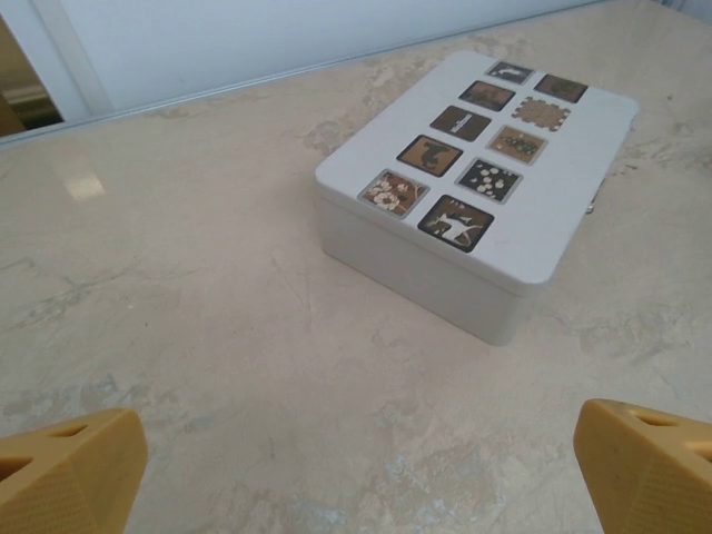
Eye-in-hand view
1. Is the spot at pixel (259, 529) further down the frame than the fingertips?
yes
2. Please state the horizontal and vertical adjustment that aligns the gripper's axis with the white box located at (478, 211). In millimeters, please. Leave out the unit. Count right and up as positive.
79, -23
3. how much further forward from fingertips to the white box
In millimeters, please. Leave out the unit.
210
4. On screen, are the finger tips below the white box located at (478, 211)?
yes
